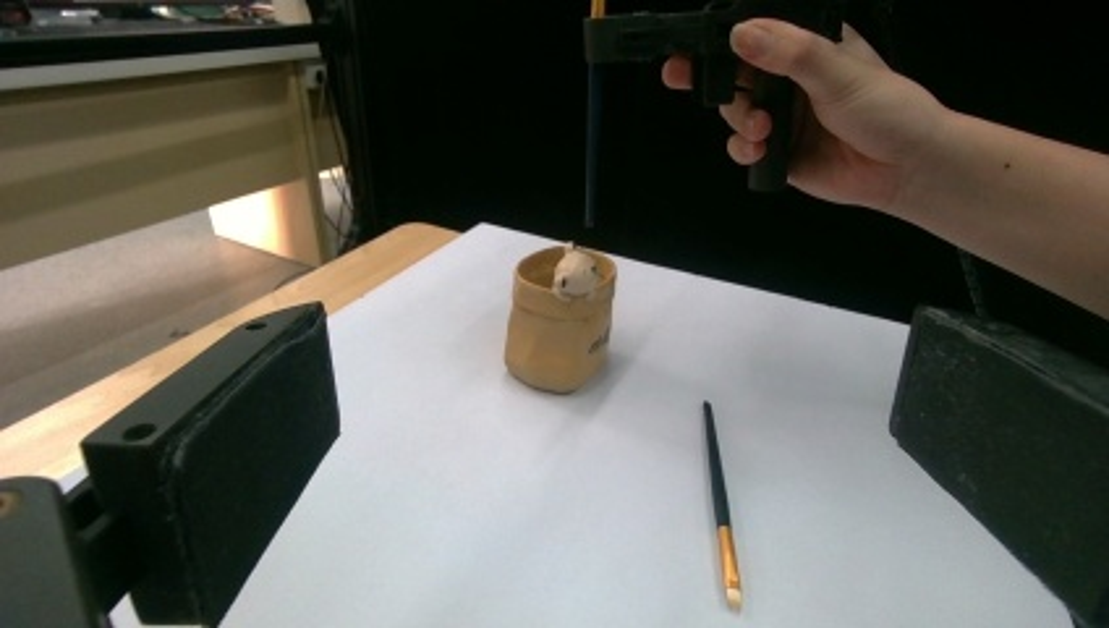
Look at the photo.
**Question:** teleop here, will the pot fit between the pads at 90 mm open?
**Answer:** yes

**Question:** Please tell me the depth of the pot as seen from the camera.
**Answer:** about 371 mm

